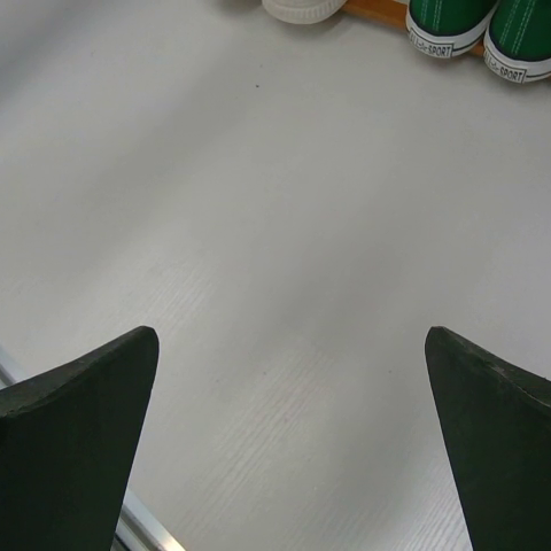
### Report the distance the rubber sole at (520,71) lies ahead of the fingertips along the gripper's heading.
10.3 inches.

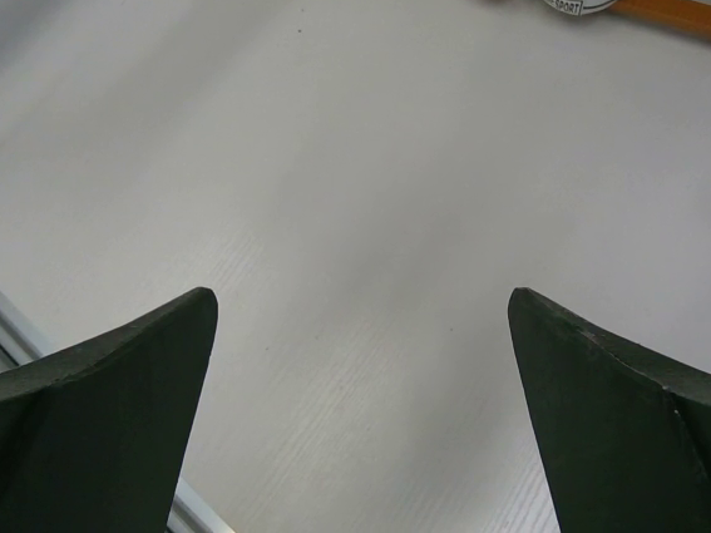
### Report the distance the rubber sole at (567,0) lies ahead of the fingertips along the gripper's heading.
10.9 inches.

